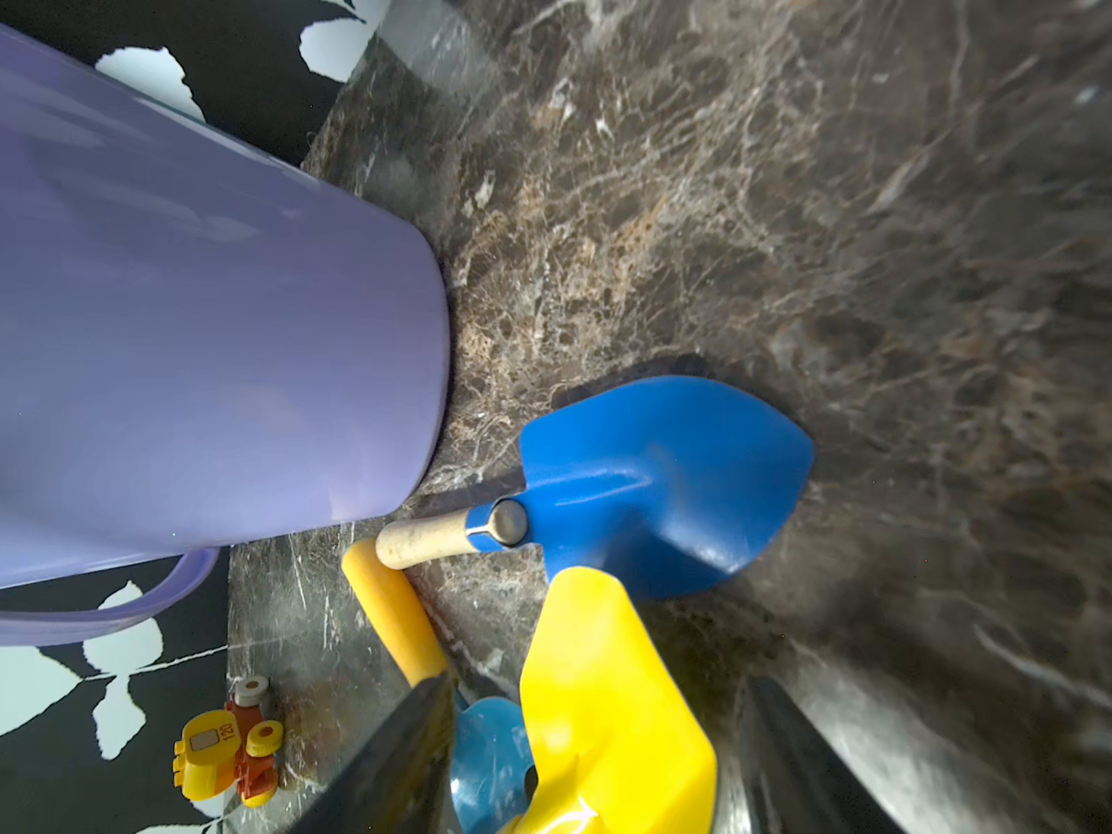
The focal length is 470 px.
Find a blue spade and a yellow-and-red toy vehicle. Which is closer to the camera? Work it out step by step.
Blue spade: at (656, 477), depth ≈ 13.4 cm
Yellow-and-red toy vehicle: at (225, 745), depth ≈ 41.2 cm
Compare the depths: 13.4 < 41.2
Closer: blue spade
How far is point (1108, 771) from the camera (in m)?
0.077
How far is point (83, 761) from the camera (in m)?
0.570
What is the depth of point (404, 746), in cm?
7.2
